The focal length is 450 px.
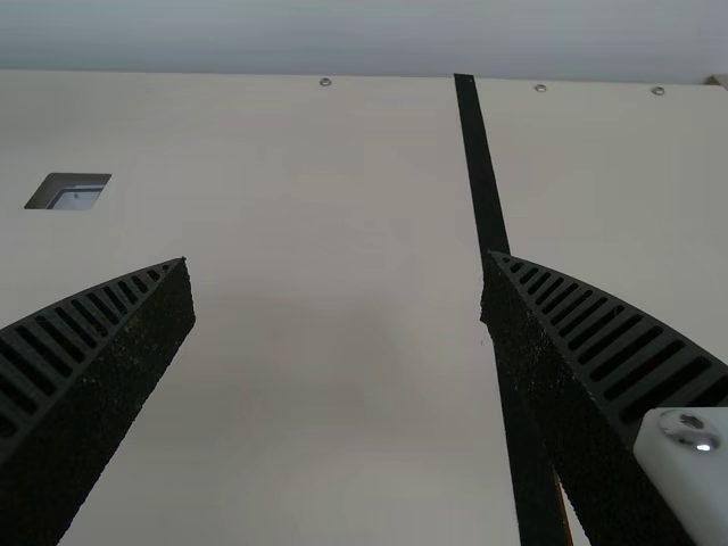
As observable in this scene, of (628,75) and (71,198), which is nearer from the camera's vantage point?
(71,198)

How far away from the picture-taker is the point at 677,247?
356mm

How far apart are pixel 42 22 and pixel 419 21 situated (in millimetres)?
457

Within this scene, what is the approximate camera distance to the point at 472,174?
410mm

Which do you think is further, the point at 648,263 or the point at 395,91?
the point at 395,91

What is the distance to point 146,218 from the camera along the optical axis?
372mm

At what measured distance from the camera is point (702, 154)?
432 mm

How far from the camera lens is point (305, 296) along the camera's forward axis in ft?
1.072

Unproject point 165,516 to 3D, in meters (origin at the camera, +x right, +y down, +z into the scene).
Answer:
(-0.107, 0.131, 0.237)

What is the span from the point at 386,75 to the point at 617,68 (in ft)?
0.916

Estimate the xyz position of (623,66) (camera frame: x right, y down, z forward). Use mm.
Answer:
(312, -248, 532)

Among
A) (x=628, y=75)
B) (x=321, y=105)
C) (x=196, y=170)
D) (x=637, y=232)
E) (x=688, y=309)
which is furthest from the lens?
(x=628, y=75)

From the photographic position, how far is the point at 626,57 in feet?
1.723

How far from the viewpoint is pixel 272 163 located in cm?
41.9

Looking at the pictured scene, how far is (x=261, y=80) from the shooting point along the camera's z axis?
1.670ft

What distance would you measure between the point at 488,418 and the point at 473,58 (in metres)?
0.445

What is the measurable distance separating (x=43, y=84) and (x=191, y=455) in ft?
1.590

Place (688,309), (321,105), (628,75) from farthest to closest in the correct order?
(628,75), (321,105), (688,309)

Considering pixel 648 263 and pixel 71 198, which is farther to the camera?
pixel 71 198

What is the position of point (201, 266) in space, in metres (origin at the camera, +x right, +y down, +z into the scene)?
(-0.125, -0.004, 0.342)

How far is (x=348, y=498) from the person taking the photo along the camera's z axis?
0.796 ft

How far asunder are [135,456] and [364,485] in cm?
13.4

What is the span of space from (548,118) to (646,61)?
0.182 meters
